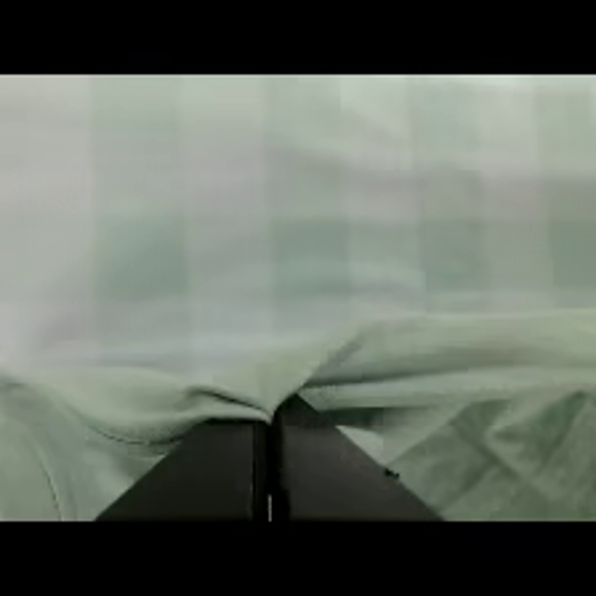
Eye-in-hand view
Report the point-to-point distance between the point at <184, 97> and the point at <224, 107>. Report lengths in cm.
1.8 centimetres.

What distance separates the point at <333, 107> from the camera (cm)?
30.8 centimetres.

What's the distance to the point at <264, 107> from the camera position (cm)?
29.8 centimetres.

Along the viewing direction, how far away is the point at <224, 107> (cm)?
29.2 centimetres.

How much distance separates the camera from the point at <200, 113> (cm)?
28.9 centimetres.

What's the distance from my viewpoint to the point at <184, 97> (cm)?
28.8 centimetres.

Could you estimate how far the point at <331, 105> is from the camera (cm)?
30.7 centimetres.

